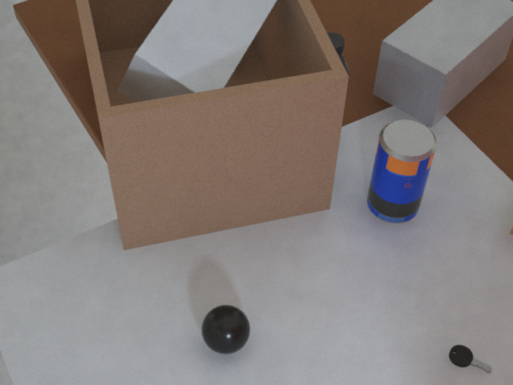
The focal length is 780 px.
- What distance separates the ball located at 225,329 from the camera, in centimeters?
= 81.2
- Estimate how far the surface at 22,262 lies from the key located at 466,358 in the physical scene. Measure in centimeters.
= 51.8
- From where the camera stands, is the box located at 442,55 or the can located at 401,171 closer?
= can
